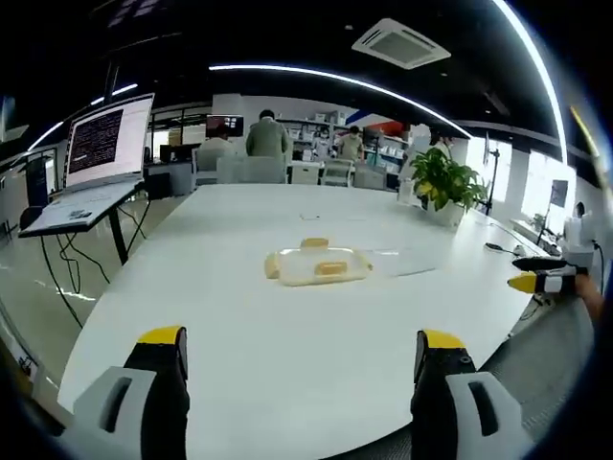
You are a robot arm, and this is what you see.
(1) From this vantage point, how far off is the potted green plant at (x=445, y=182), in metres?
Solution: 0.654 m
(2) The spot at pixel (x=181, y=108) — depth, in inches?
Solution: 166.5 in
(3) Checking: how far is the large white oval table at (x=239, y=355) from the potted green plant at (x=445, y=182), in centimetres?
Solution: 87.7 cm
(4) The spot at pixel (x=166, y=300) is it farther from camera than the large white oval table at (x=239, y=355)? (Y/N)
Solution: Y
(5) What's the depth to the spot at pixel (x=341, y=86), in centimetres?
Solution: 444.7 cm
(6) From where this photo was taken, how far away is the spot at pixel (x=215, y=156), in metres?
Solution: 2.190 m
